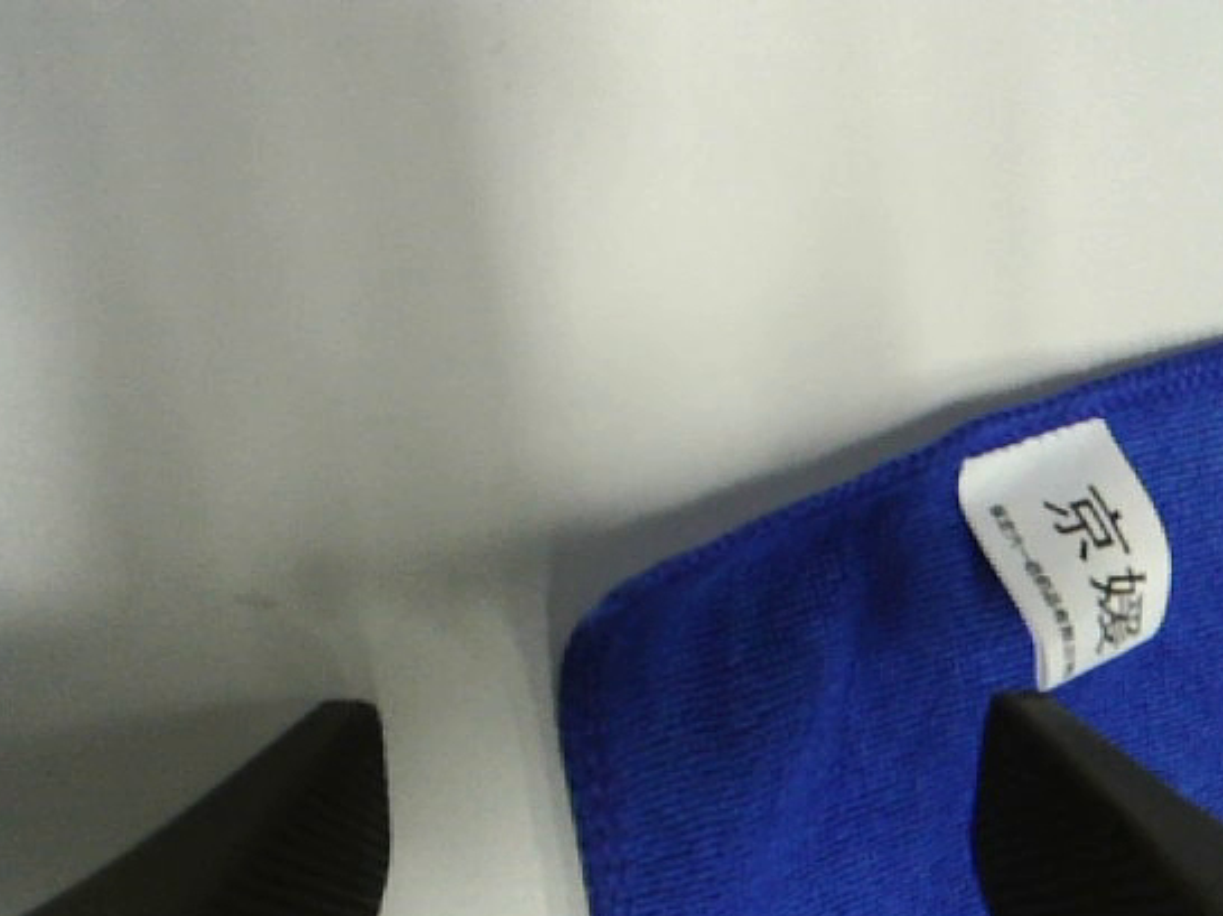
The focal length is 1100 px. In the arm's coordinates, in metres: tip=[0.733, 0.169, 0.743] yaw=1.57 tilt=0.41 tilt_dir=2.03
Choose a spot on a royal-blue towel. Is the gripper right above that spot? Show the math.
Royal-blue towel: at (778, 693)
Spot straight below the gripper: (623, 722)
Offset right in the picture: about 0.021 m
Offset up in the picture: about 0.002 m
Picture right, in the arm's axes = (cos(yaw), sin(yaw)) = (cos(1.57), sin(1.57)) = (0.001, 1.000)
Picture up, in the arm's axes = (-sin(yaw), cos(yaw)) = (-1.000, 0.001)
Move = offset right * picture right + offset up * picture up = 0.021 * (0.001, 1.000) + 0.002 * (-1.000, 0.001) = (-0.002, 0.021) m
Goal = tip + move = (0.733, 0.169) + (-0.002, 0.021) = (0.731, 0.190) m
Distance to move = sqrt((-0.002)^2 + 0.021^2) = 0.021 m
Lined up (within 0.02 m)? 0.021 >= 0.02, so no
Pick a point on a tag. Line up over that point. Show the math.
Tag: at (1056, 505)
Spot straight below the gripper: (623, 722)
Offset right in the picture: about 0.061 m
Offset up in the picture: about 0.024 m
Picture right, in the arm's axes = (cos(yaw), sin(yaw)) = (cos(1.57), sin(1.57)) = (0.001, 1.000)
Picture up, in the arm's axes = (-sin(yaw), cos(yaw)) = (-1.000, 0.001)
Move = offset right * picture right + offset up * picture up = 0.061 * (0.001, 1.000) + 0.024 * (-1.000, 0.001) = (-0.024, 0.061) m
Goal = tip + move = (0.733, 0.169) + (-0.024, 0.061) = (0.709, 0.230) m
Distance to move = sqrt((-0.024)^2 + 0.061^2) = 0.066 m
Lined up before moving (within 0.02 m)? 0.066 >= 0.02, so no
